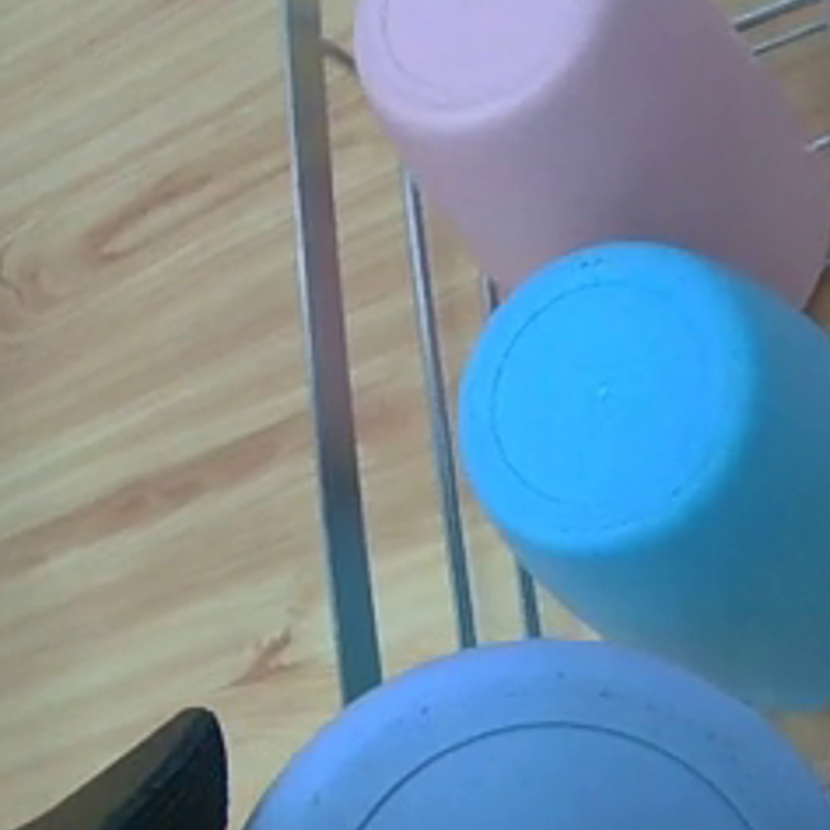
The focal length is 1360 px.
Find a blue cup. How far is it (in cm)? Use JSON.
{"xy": [691, 464], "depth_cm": 20.2}
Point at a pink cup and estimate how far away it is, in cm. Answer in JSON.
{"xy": [565, 92], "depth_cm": 22.8}
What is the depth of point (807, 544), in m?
0.228
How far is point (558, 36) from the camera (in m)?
0.225
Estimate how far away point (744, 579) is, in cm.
22.3
